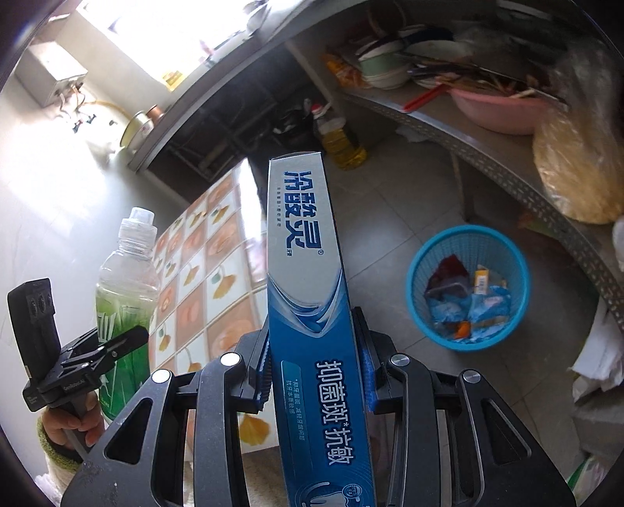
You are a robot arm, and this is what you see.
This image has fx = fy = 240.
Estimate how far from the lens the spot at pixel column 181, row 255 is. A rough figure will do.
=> Close to 49 centimetres.
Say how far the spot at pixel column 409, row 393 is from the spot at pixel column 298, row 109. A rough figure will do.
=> About 137 centimetres apart.
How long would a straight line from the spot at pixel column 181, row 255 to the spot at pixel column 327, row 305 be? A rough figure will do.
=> Close to 51 centimetres.
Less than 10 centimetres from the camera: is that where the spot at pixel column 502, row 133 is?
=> no
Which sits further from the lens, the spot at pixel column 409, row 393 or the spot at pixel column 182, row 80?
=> The spot at pixel column 182, row 80 sits farther back.
